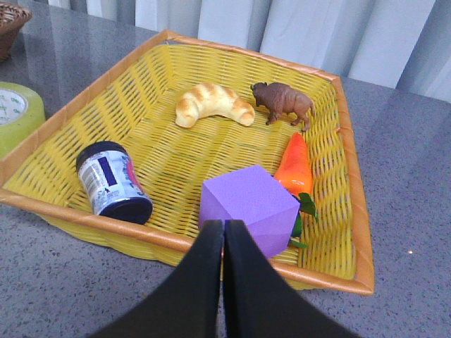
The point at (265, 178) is 6.9 cm above the work surface.
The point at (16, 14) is 6.5 cm above the work surface.
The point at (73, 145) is 5.0 cm above the work surface.
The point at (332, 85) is 5.8 cm above the work surface.
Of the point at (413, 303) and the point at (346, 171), the point at (346, 171) is higher.
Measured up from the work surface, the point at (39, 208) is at 7.8 cm.
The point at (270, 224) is 6.1 cm above the work surface.
